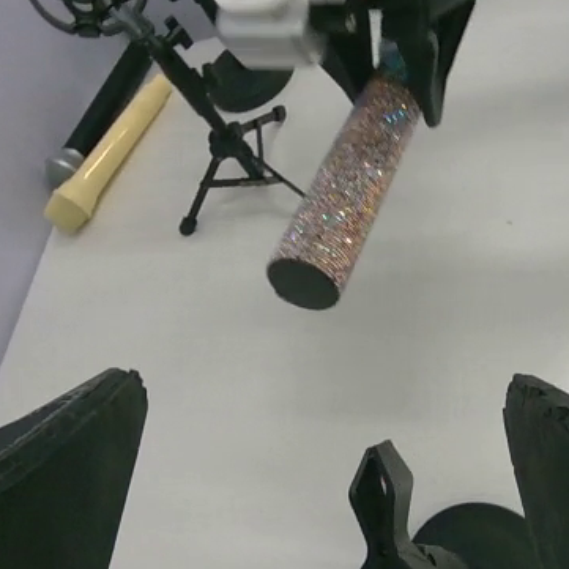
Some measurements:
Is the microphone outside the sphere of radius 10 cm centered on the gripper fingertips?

Yes.

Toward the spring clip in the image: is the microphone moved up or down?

Down.

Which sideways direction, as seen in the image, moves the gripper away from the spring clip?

Left.

